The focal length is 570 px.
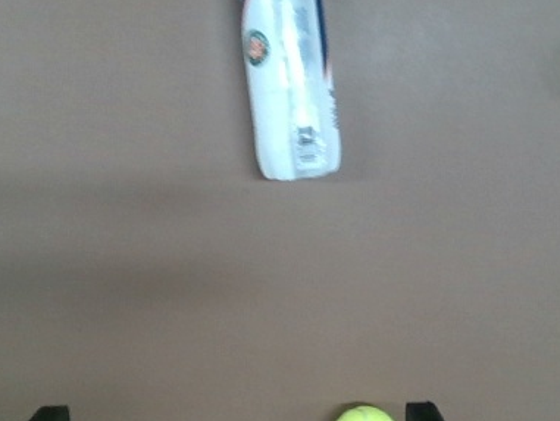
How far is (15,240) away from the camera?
0.57 m

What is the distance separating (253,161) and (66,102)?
7.44 inches

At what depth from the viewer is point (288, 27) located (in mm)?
469

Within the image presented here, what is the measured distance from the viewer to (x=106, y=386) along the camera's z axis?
601 millimetres

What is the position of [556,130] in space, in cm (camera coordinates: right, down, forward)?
(27.3, -7.9, 56.1)

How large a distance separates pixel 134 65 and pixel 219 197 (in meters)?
0.15

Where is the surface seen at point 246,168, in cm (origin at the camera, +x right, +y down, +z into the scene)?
(-3.3, -4.1, 56.3)

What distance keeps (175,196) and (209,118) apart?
8.4cm

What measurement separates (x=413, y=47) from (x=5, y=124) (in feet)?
1.32

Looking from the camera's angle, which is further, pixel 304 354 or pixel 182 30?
pixel 304 354

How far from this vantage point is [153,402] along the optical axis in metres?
0.60

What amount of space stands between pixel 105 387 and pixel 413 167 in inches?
15.53

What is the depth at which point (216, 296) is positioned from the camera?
23.04 inches

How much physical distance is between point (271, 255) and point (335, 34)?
0.23 meters

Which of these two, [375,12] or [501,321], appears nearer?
[375,12]

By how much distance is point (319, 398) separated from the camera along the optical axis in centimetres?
60.8

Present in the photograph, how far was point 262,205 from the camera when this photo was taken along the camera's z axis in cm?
56.9

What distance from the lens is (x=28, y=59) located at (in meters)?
0.54

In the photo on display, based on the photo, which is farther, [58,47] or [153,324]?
[153,324]

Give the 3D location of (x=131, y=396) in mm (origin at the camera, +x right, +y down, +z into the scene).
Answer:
(-158, 198, 603)

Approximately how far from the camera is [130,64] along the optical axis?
0.54 meters
